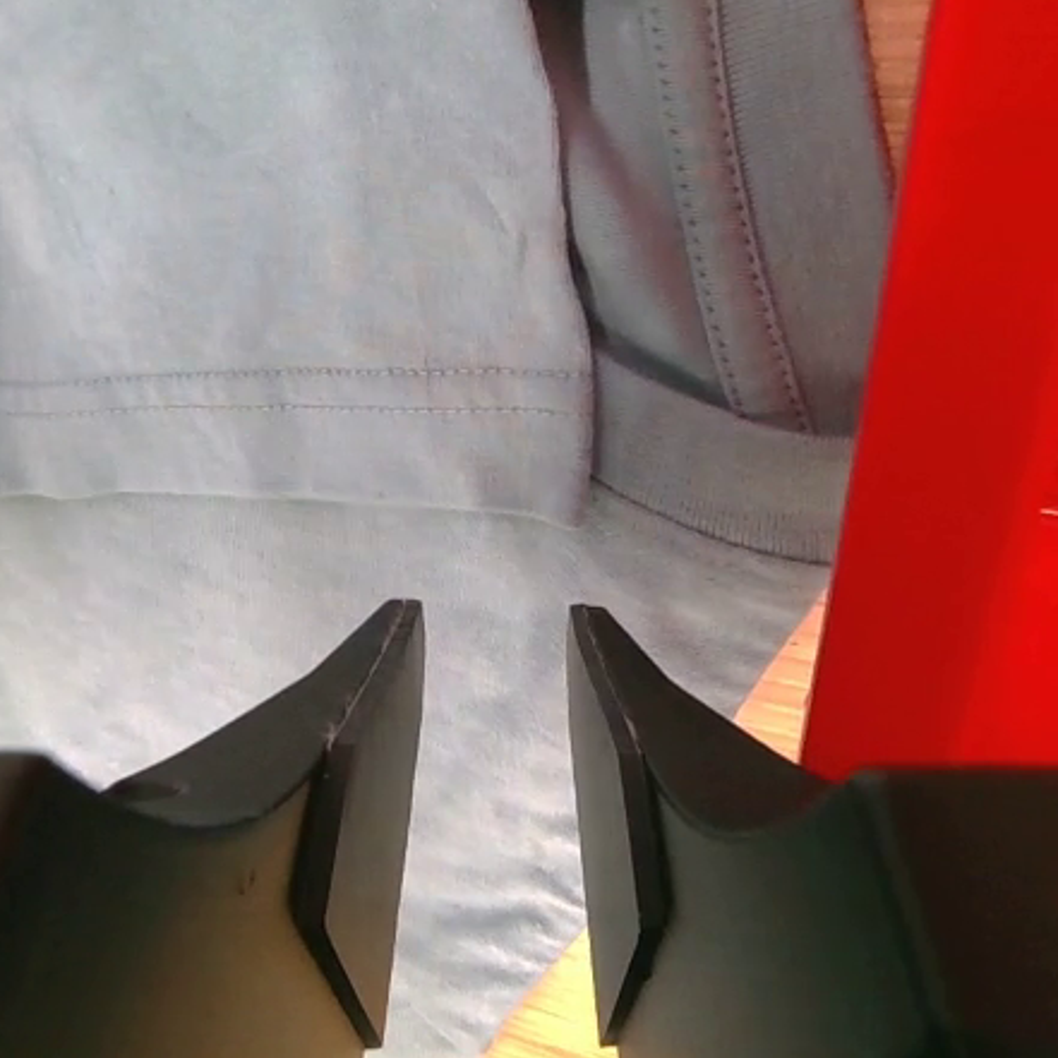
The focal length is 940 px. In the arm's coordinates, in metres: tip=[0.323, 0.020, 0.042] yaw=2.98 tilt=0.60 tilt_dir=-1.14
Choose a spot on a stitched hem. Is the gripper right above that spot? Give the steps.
Stitched hem: at (241, 382)
Going straight down, the gripper lands at: (551, 548)
Error right in the image ≈ -0.064 m
Error up in the image ≈ 0.026 m
Image right, in the arm's axes = (cos(yaw), sin(yaw)) = (cos(2.98), sin(2.98)) = (-0.987, 0.161)
Image up, in the arm's axes = (-sin(yaw), cos(yaw)) = (-0.161, -0.987)
Move = error right × image right + error up × image up = -0.064 × (-0.987, 0.161) + 0.026 × (-0.161, -0.987) = (0.059, -0.036) m
Target = tip + move = (0.323, 0.020) + (0.059, -0.036) = (0.382, -0.016) m
Distance to move = √(0.059² + (-0.036)²) = 0.069 m
Lined up (within 0.02 m)? 0.069 ≥ 0.02, so no
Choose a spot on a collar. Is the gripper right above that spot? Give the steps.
Collar: at (744, 200)
Going straight down, the gripper lands at: (551, 548)
Error right in the image ≈ 0.029 m
Error up in the image ≈ 0.064 m
Image right, in the arm's axes = (cos(yaw), sin(yaw)) = (cos(2.98), sin(2.98)) = (-0.987, 0.161)
Image up, in the arm's axes = (-sin(yaw), cos(yaw)) = (-0.161, -0.987)
Move = error right × image right + error up × image up = 0.029 × (-0.987, 0.161) + 0.064 × (-0.161, -0.987) = (-0.039, -0.058) m
Target = tip + move = (0.323, 0.020) + (-0.039, -0.058) = (0.284, -0.038) m
Distance to move = √((-0.039)² + (-0.058)²) = 0.070 m
Lined up (within 0.02 m)? 0.070 ≥ 0.02, so no
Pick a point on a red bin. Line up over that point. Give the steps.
Red bin: at (1032, 298)
Going straight down, the gripper lands at: (551, 548)
Error right in the image ≈ 0.060 m
Error up in the image ≈ 0.062 m
Image right, in the arm's axes = (cos(yaw), sin(yaw)) = (cos(2.98), sin(2.98)) = (-0.987, 0.161)
Image up, in the arm's axes = (-sin(yaw), cos(yaw)) = (-0.161, -0.987)
Move = error right × image right + error up × image up = 0.060 × (-0.987, 0.161) + 0.062 × (-0.161, -0.987) = (-0.069, -0.052) m
Target = tip + move = (0.323, 0.020) + (-0.069, -0.052) = (0.254, -0.032) m
Distance to move = √((-0.069)² + (-0.052)²) = 0.086 m
Already lined up (within 0.02 m)? 0.086 ≥ 0.02, so no
